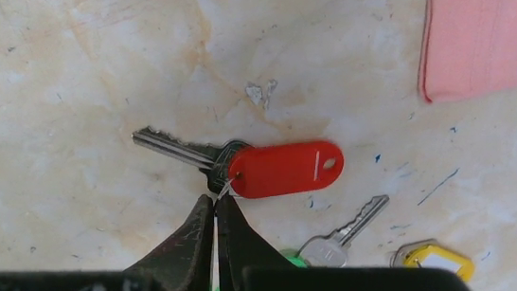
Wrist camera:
A ruler laid along the red key would read about 0.05 m.
Measured from the camera, the red key is 0.15 m away.
